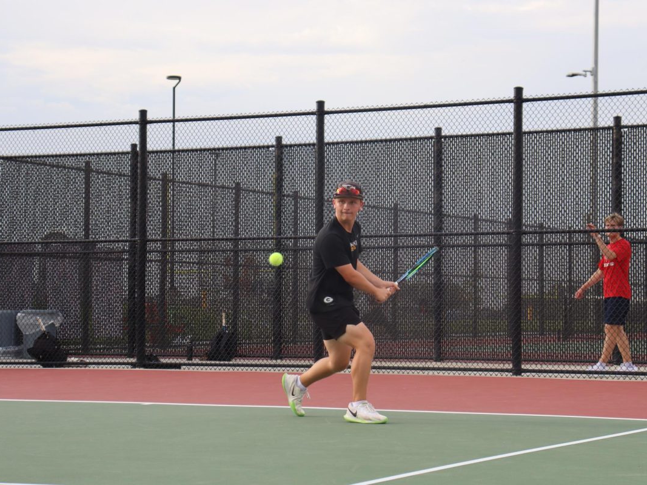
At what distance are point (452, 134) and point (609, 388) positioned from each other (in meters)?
3.58

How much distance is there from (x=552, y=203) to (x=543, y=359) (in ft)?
5.92

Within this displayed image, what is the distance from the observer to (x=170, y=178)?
12470 millimetres

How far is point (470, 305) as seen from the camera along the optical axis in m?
12.0

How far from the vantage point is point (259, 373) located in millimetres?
11289

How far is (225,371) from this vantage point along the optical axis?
1146 cm

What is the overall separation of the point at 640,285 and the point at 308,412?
5372mm

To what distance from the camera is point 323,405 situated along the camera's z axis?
8305 millimetres

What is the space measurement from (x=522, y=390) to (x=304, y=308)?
3472 mm

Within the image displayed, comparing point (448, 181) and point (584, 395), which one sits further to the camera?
point (448, 181)

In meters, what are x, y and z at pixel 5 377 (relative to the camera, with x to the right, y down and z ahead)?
(-3.63, 1.54, 11.00)

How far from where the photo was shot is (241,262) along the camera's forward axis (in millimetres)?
12356

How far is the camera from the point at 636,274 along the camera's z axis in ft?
37.2

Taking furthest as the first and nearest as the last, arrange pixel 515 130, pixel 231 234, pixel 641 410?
pixel 231 234 > pixel 515 130 > pixel 641 410

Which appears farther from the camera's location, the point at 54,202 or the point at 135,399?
the point at 54,202

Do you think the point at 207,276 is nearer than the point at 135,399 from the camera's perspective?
No

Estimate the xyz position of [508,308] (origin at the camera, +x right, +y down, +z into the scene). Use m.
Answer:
(2.20, 0.78, 11.53)

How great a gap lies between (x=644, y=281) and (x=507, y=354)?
184 cm

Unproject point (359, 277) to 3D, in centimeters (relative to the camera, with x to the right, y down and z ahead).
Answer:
(26, 25, 705)

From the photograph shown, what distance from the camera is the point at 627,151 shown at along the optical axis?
1102 centimetres

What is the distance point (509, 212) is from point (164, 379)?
14.4 ft

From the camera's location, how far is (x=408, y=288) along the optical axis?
39.7 ft

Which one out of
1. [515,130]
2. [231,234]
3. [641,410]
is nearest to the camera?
[641,410]
